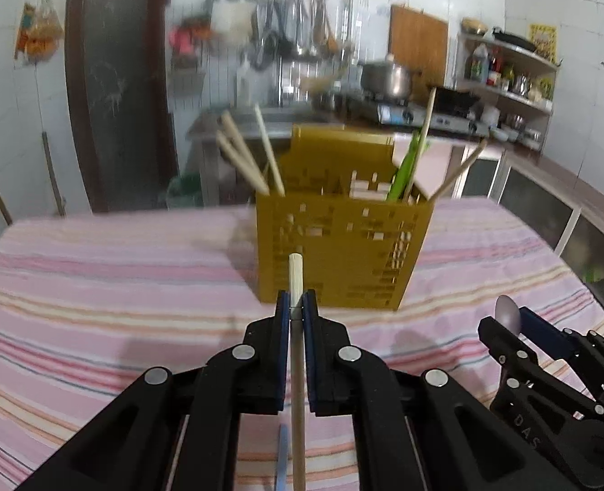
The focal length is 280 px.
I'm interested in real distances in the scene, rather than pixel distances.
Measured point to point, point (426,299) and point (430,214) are 122 millimetres apart.
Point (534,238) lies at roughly 401 millimetres from the camera.
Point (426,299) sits 301 millimetres from the camera.
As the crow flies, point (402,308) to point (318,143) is 198 millimetres.
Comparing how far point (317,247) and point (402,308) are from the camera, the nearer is point (317,247).
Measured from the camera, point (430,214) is 226 millimetres away.
